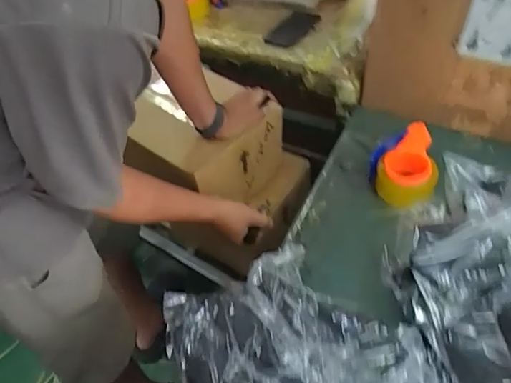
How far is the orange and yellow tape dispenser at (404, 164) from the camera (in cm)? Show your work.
Edge pixels: (410, 123), (410, 206)
True span ≈ 14.9 cm
Apparent span = 206 − 123 = 83 px
Focal length ≈ 450 px
Depth = focal length × true span / apparent span = 450 × 14.9 / 83 = 80.8 cm
